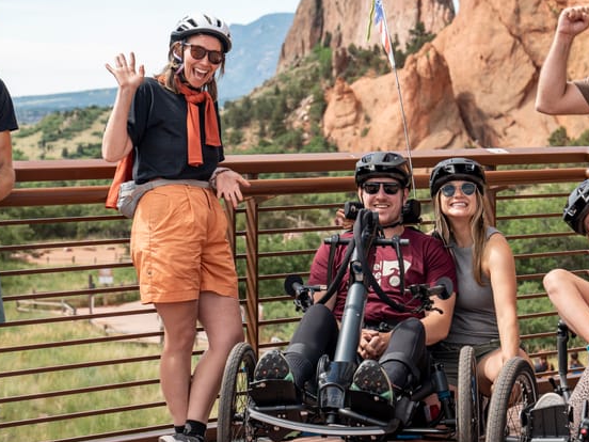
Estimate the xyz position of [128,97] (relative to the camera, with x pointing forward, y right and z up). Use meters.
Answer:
(4.32, -0.65, 0.48)

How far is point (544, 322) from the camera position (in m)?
26.7

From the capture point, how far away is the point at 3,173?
419cm

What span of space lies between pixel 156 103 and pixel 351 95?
194 feet

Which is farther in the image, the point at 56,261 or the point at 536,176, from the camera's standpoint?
the point at 56,261

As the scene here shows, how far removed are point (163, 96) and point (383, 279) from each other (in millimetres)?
1173

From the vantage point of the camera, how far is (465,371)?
396 cm

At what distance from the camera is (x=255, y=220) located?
204 inches

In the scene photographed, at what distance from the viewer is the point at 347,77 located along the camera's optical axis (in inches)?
3091

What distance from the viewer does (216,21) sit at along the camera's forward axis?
4.55 meters

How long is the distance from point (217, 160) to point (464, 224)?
3.57 ft

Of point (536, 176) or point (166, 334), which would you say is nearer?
point (166, 334)

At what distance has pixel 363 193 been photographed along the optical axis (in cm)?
455

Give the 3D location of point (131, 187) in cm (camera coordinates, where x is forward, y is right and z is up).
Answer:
(456, -67, 14)

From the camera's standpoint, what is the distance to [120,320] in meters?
35.5

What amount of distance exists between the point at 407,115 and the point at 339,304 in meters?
51.9

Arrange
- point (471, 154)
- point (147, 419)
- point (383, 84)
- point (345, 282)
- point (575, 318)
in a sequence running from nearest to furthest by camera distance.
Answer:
1. point (575, 318)
2. point (345, 282)
3. point (471, 154)
4. point (147, 419)
5. point (383, 84)

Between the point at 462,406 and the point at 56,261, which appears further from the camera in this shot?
the point at 56,261

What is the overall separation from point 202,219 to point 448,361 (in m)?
1.18

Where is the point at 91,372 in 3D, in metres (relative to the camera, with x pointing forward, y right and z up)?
(27.62, -5.06, -3.76)

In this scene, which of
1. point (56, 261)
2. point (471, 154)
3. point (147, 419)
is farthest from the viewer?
point (56, 261)

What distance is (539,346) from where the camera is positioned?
22.6 metres

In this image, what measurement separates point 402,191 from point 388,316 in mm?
543
